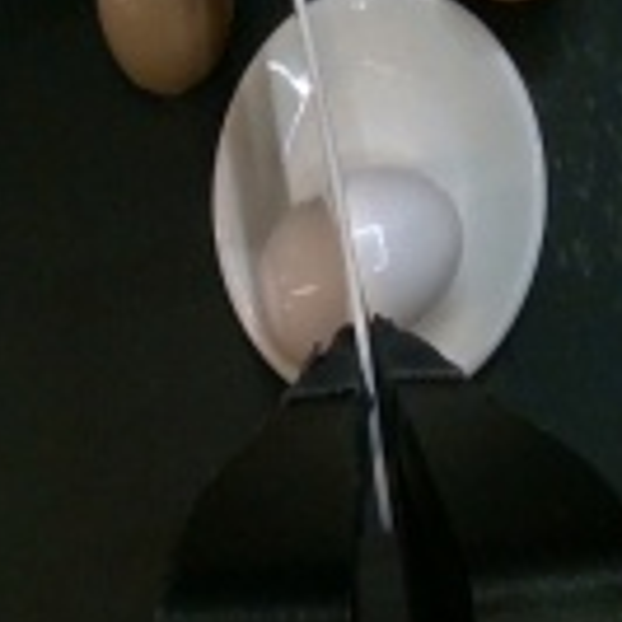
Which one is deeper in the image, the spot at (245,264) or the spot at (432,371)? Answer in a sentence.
It's the spot at (245,264).
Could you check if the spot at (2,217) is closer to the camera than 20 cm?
No.
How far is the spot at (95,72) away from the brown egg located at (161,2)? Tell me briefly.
roughly 4.3 cm
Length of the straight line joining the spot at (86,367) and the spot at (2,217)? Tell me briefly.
Roughly 5.2 cm in a straight line.
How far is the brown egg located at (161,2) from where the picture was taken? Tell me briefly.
Approximately 22.5 cm.
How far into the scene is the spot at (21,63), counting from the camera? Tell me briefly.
26.2 cm.
